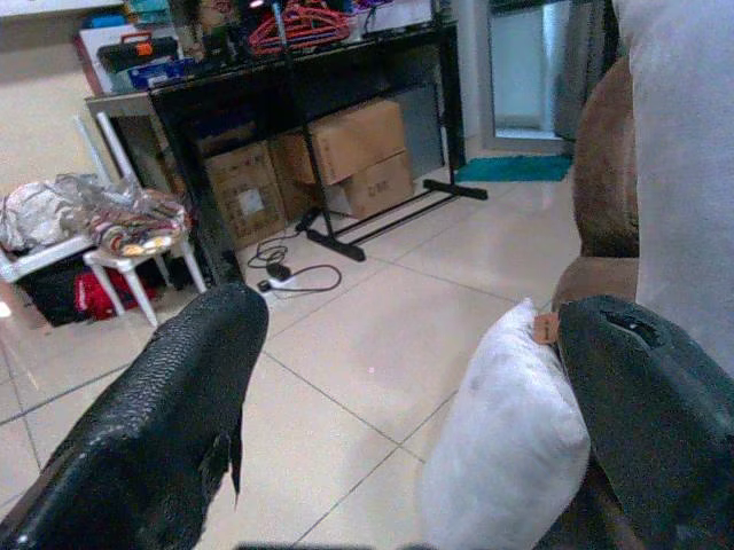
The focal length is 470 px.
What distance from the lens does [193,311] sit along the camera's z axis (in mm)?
78

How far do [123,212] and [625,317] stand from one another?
1.508m

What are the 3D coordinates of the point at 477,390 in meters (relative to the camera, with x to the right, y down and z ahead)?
(0.137, 0.151, 0.621)

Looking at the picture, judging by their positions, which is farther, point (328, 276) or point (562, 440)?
point (328, 276)

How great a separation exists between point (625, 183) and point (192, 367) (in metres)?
0.700

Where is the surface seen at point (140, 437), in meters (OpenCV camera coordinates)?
(-0.029, 0.020, 0.058)

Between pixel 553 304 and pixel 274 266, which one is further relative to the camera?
pixel 274 266

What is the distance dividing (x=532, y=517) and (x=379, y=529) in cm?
34.4

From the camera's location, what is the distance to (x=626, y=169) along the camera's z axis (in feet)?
2.092

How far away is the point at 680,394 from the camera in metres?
0.068

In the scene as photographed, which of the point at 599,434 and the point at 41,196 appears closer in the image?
the point at 599,434

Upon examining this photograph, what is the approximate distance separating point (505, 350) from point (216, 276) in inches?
47.80

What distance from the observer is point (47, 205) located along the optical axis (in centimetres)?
154.7

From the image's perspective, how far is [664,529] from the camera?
70 mm

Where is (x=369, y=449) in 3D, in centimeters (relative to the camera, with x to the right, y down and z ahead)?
(-1.0, 34.9, 93.9)

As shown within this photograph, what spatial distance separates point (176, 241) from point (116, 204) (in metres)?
0.192

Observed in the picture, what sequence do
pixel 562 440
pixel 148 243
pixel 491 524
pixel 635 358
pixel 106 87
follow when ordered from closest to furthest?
pixel 635 358
pixel 562 440
pixel 491 524
pixel 148 243
pixel 106 87

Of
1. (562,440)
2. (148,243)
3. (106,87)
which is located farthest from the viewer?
(106,87)

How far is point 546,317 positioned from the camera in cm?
62.5

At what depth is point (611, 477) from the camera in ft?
0.279

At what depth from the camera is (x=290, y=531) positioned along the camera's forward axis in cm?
82.0

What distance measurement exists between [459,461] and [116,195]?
3.904ft

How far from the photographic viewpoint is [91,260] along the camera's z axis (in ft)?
4.841
